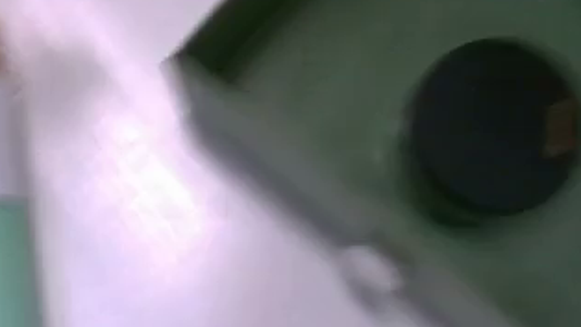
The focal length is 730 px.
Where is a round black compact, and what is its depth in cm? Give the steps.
Pixel: (493, 126)
Edges: (494, 39), (494, 215)
Span in pixels = 215 − 39 = 176 px
True span ≈ 6.0 cm
Depth = focal length × true span / span in pixels = 730 × 6.0 / 176 = 24.9 cm
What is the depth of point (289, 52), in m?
0.278
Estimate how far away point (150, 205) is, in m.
0.276
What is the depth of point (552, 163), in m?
0.243
